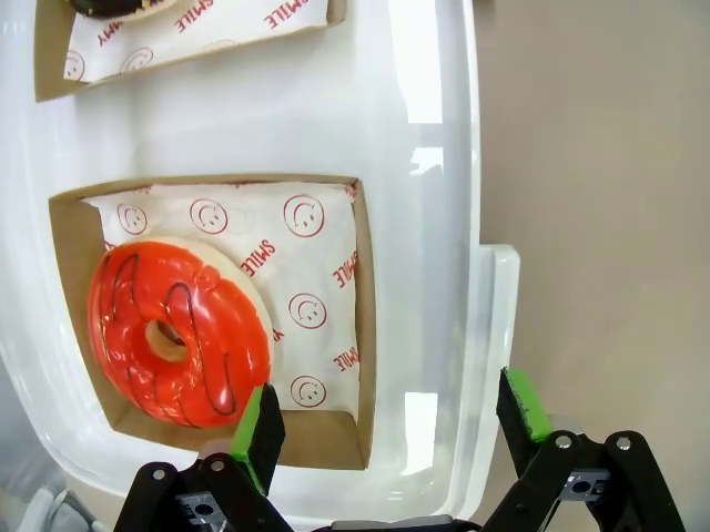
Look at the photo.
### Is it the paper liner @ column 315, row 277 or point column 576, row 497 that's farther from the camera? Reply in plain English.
Measured from the camera, the farther of the paper liner @ column 315, row 277 and point column 576, row 497 is the paper liner @ column 315, row 277.

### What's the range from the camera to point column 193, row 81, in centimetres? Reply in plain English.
The camera sees point column 193, row 81 at a depth of 14.7 centimetres.

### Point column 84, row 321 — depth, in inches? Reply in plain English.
Point column 84, row 321 is at a depth of 6.5 inches.

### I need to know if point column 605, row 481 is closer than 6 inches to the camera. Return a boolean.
true

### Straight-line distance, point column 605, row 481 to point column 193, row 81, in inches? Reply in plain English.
The 3D distance between point column 605, row 481 and point column 193, row 81 comes to 8.0 inches.

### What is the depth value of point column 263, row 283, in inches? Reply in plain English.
Point column 263, row 283 appears at a camera distance of 6.8 inches.

